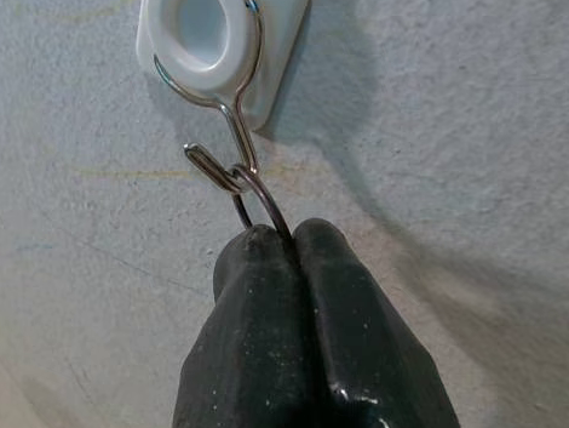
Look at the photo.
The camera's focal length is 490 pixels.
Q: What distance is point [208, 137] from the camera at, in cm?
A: I'd estimate 13.7 centimetres.
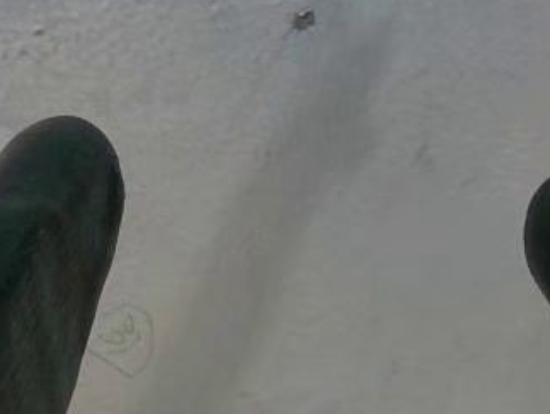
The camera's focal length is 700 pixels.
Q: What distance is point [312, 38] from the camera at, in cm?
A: I'd estimate 22.7 centimetres.
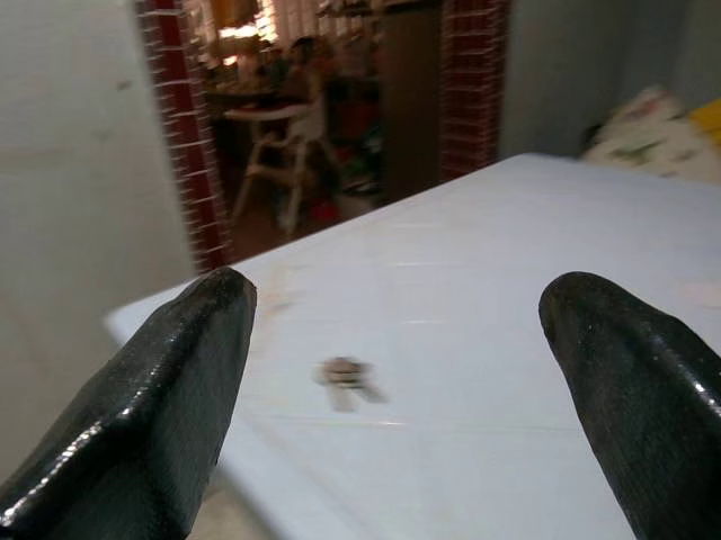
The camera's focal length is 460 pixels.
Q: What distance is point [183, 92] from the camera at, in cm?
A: I'd estimate 78.1 centimetres.
